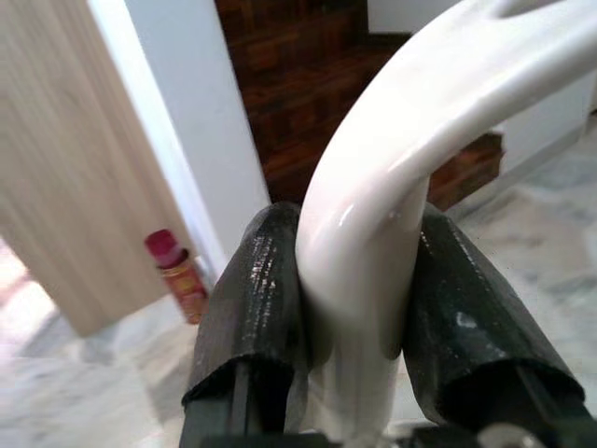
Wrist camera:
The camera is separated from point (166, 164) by 94.2 cm.
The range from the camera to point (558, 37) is 6.8 cm.
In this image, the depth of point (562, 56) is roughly 7.0 cm.
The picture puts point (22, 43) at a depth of 85.7 cm.
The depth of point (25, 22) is 84.8 cm.
